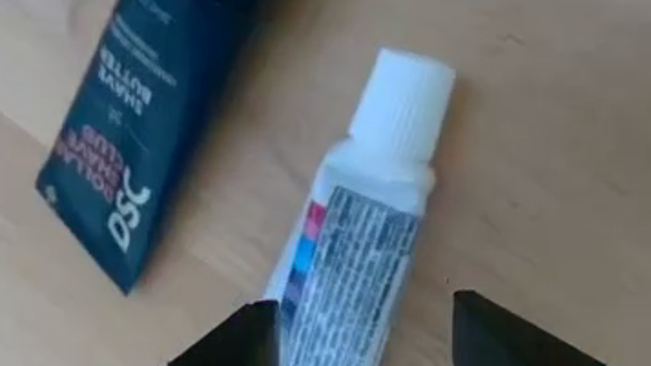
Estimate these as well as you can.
The small white toothpaste tube at pixel (354, 266) sits 12 cm from the camera.
From where the picture was taken, the dark blue tube at pixel (163, 62) is about 13 cm away.
The point at (101, 195) appears at a camera distance of 16 cm.
Comparing the point at (349, 162) with the point at (223, 244), the nearer to the camera is the point at (349, 162).
The camera is separated from the point at (367, 319) by 12 cm.
